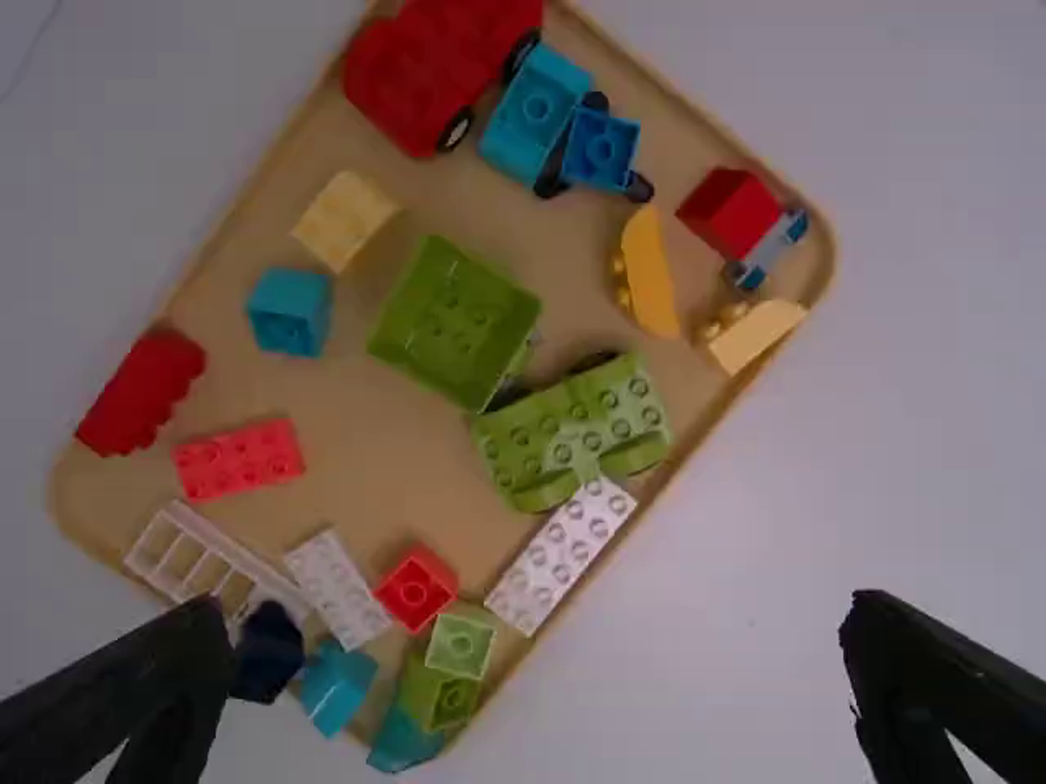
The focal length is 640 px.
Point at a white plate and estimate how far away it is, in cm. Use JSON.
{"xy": [561, 551], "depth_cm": 34.1}
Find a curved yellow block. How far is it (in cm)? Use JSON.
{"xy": [646, 280], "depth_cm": 30.4}
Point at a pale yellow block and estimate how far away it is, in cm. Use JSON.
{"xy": [344, 219], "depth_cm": 31.2}
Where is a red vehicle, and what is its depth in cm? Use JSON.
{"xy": [429, 72], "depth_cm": 29.5}
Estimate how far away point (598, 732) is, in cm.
36.9
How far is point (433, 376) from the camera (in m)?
0.309
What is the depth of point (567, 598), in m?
0.351
